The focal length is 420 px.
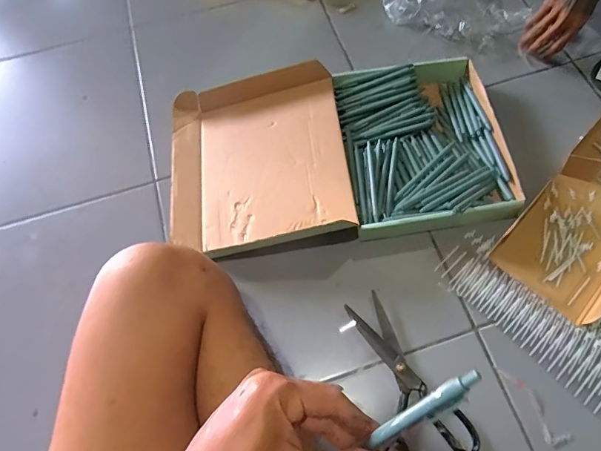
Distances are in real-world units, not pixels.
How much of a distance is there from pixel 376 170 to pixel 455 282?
21.1 cm

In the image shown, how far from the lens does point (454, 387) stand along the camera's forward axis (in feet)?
0.752

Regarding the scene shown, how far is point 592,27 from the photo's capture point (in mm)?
761

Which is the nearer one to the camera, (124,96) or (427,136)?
(427,136)

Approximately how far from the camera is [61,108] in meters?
0.835

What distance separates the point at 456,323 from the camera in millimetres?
582

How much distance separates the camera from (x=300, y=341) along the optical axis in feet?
1.980

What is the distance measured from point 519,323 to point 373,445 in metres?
0.410

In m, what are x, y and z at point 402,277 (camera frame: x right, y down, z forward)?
(0.155, 0.079, 0.619)

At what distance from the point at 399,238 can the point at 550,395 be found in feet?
0.967

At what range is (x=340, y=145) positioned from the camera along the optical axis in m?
0.677

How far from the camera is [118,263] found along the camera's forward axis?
1.428 feet

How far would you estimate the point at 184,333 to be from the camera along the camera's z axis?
0.432 m

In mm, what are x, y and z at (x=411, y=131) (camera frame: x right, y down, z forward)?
(187, -157, 686)

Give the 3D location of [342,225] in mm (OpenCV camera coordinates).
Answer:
(62, -1, 602)

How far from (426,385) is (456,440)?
7.3 cm

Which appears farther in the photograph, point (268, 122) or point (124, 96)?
point (124, 96)

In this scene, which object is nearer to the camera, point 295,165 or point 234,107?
point 295,165

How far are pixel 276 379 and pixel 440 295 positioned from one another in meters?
0.409

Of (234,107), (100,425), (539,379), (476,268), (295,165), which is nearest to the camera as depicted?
(100,425)

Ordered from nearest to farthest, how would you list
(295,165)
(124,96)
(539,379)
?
(539,379) < (295,165) < (124,96)

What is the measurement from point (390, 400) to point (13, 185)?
2.452 feet

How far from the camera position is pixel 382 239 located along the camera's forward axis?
0.646 meters
